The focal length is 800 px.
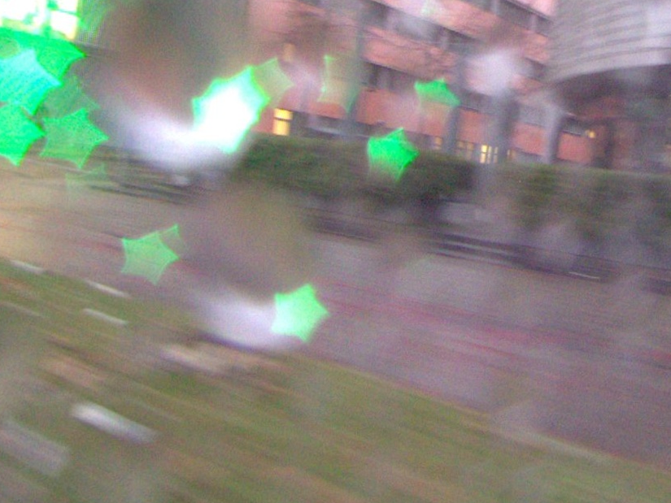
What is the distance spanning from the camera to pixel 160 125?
38.7 m

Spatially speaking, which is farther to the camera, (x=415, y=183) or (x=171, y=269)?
(x=415, y=183)

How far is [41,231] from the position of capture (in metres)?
11.1

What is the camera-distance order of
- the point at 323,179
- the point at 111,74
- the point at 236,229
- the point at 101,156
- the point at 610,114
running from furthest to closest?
1. the point at 111,74
2. the point at 101,156
3. the point at 610,114
4. the point at 323,179
5. the point at 236,229

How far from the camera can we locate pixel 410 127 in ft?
167

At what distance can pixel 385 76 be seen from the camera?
48696 millimetres

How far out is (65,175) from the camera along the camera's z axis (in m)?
23.7

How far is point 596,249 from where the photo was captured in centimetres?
1158

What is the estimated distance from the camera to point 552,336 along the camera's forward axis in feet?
22.6

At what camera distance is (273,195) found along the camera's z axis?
1644 cm

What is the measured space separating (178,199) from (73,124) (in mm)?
20256

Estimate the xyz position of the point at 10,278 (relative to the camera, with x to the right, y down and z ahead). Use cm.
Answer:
(-260, 19, 741)

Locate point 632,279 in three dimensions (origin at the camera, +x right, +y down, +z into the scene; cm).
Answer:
(410, 40, 1066)

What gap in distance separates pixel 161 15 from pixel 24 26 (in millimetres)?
5840

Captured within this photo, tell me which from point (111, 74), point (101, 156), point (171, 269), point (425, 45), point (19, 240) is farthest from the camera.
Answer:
point (425, 45)

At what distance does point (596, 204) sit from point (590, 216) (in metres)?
0.20

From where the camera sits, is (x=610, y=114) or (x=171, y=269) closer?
(x=171, y=269)

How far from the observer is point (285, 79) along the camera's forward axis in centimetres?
4325

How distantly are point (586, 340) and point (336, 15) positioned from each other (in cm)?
4061

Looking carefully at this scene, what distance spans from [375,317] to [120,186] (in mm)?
14571

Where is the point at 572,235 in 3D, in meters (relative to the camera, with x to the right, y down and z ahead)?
(3.51, -0.22, 11.57)

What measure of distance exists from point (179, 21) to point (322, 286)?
32.6 metres

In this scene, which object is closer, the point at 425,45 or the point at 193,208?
the point at 193,208
